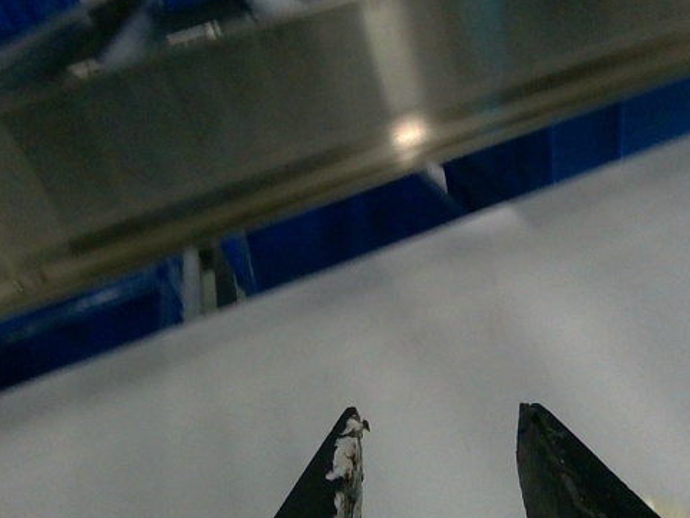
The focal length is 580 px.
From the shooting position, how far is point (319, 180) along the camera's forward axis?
1.120 feet

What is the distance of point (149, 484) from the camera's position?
327 millimetres

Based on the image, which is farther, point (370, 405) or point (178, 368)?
point (178, 368)

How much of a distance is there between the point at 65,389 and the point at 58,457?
2.17 inches

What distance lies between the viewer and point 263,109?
309 millimetres

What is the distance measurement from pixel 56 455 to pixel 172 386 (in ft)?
0.253

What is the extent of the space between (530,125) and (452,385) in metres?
0.168

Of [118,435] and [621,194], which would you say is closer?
[118,435]

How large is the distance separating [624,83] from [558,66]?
0.173 feet

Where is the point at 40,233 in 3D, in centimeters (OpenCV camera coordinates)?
(-15.6, -1.3, 31.4)

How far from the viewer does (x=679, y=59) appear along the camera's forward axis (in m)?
0.359

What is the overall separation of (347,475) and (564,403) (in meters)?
0.256

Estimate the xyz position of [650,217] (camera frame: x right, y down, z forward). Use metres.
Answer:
(0.214, -0.030, 0.391)

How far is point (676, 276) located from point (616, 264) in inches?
1.44

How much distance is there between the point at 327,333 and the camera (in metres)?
0.382

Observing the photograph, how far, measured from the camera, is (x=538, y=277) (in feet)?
1.225

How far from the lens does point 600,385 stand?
30.3 centimetres

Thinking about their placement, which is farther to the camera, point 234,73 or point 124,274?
point 124,274

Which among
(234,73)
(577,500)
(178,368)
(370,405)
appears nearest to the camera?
(577,500)

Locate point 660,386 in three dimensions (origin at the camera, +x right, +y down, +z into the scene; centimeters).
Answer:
(16.9, 6.8, 29.3)

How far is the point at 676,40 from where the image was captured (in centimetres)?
35.1

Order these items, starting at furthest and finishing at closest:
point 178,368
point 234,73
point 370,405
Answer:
point 178,368 > point 370,405 > point 234,73

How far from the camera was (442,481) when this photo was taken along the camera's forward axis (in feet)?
0.932
